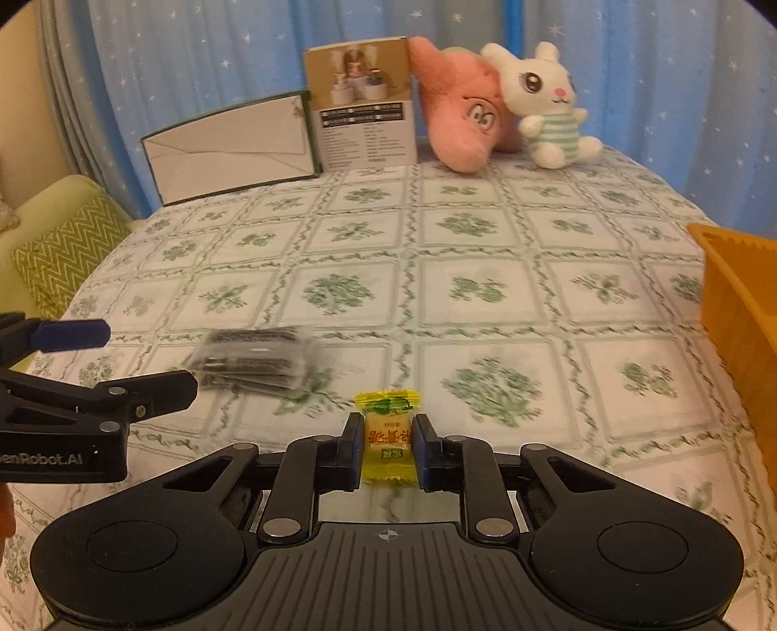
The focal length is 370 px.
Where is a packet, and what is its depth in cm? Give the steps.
Location: (389, 410)
Opposite edges: (386, 390), (386, 481)
Apparent span = 481 - 390 = 91 px
Physical span: about 3.8 cm
Depth = focal length * physical span / apparent span = 370 * 3.8 / 91 = 15.5 cm
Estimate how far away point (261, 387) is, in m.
0.206
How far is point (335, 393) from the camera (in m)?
0.199
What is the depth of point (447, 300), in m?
0.245
